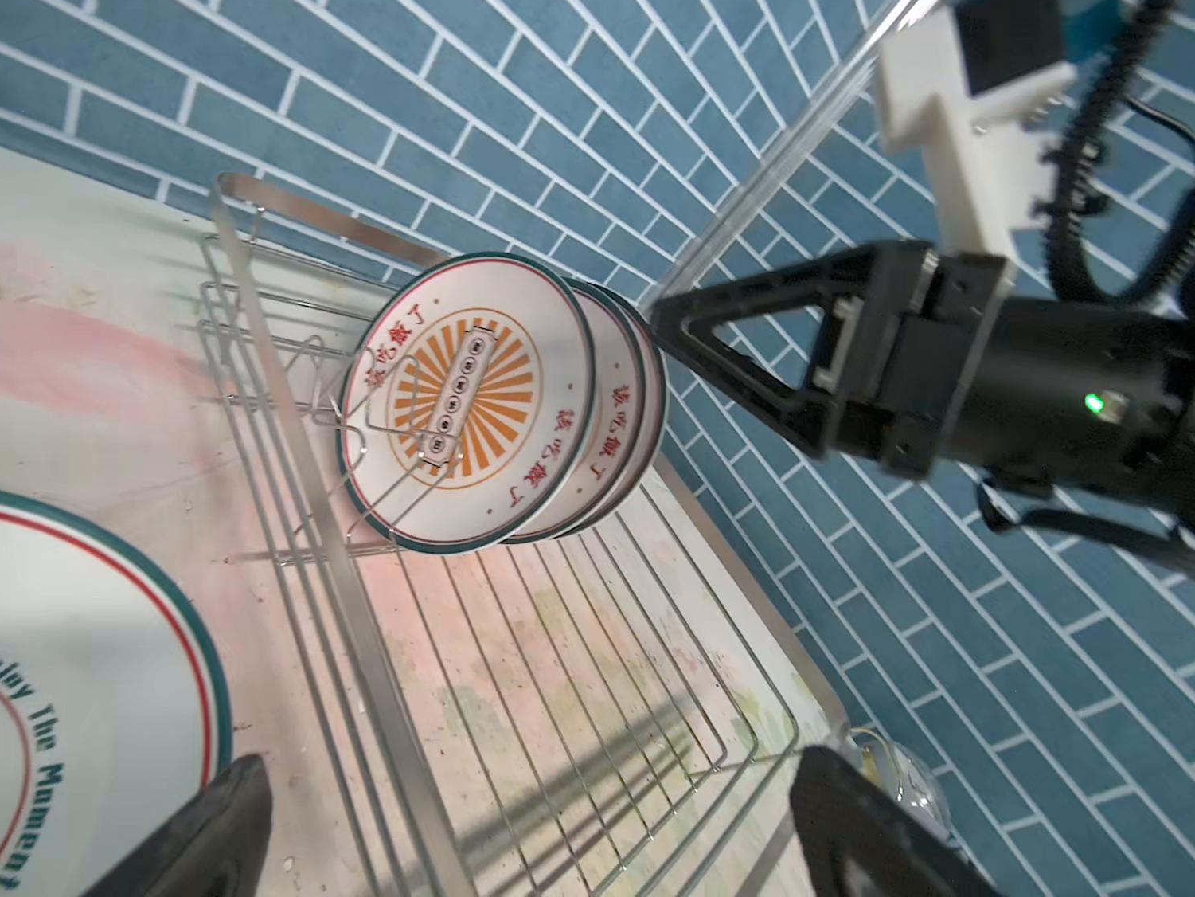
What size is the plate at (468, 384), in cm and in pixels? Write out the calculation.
Real size ≈ 17.8 cm
Edge pixels: (403, 547), (532, 260)
Size in pixels = √((532 - 403)² + (547 - 260)²) = 315 px
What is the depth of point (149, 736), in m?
0.206
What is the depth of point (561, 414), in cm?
30.2
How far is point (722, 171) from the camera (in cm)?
72.7
